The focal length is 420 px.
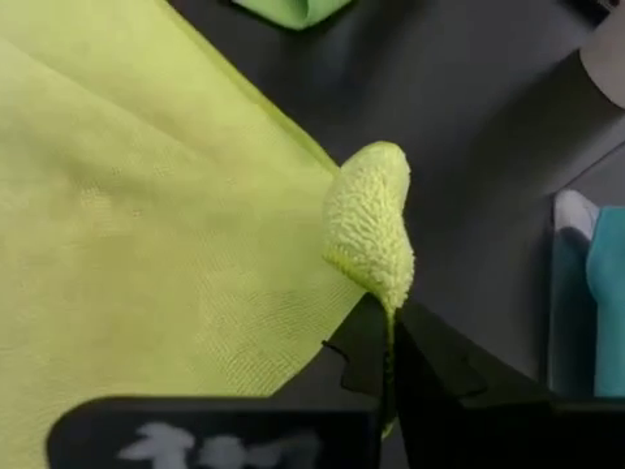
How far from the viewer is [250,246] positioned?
0.195 metres

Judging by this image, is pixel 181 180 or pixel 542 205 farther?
pixel 542 205

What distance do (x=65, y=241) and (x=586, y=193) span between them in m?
0.363

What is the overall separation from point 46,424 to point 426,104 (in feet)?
0.905

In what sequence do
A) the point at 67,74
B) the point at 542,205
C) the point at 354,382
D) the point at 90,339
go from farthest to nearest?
the point at 542,205, the point at 67,74, the point at 90,339, the point at 354,382

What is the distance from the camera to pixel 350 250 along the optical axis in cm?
10.6

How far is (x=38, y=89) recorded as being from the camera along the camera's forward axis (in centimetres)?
17.9

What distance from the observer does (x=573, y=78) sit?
413 mm

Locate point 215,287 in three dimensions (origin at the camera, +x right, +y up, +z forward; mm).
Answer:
(-40, -22, 180)

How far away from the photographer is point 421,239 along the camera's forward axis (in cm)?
24.1

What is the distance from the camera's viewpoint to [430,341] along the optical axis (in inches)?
2.91

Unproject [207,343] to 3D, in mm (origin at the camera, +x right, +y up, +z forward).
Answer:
(-41, -43, 169)

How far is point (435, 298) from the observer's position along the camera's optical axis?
225 mm

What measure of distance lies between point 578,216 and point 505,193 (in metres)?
0.069

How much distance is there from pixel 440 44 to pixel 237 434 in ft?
1.203

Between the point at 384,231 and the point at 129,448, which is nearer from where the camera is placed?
the point at 129,448

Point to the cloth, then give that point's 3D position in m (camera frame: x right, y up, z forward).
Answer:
(370, 228), at (0.015, 0.001, 0.108)

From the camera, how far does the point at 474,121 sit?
313 millimetres
